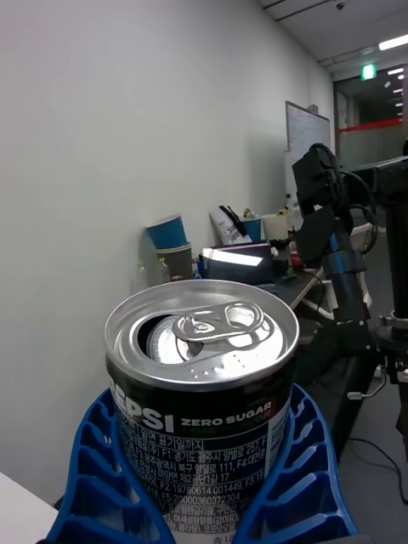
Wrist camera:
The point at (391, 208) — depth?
0.48 m
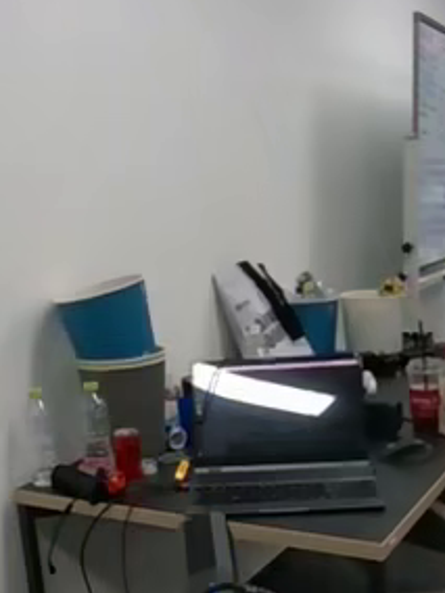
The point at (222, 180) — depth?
2.38 m
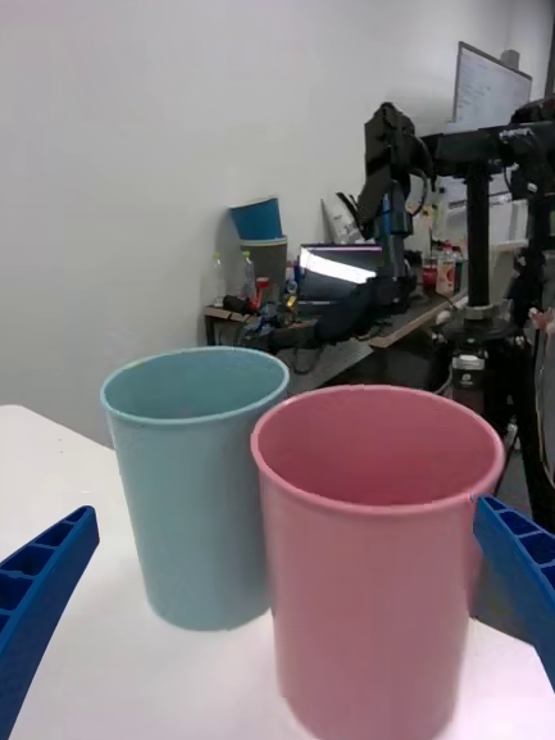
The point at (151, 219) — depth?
1.70 m
